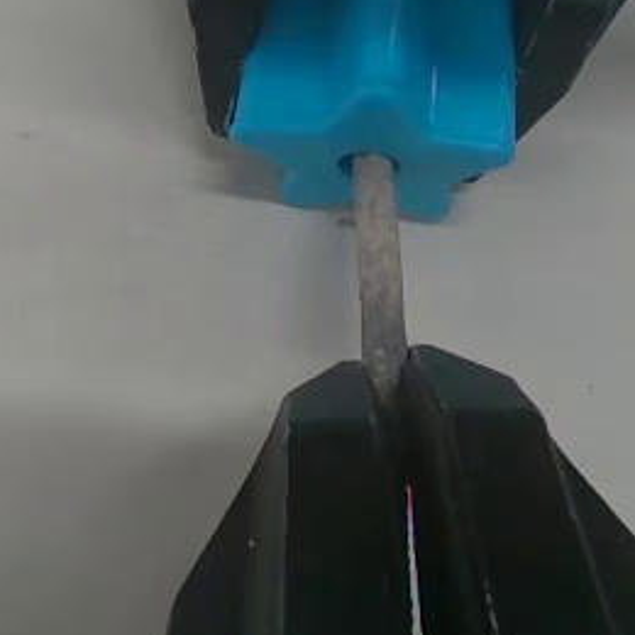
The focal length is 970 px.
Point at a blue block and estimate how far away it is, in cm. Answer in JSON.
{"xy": [382, 54], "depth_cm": 10.1}
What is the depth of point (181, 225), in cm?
12.1
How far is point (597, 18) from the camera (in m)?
0.11
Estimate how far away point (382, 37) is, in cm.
10.2
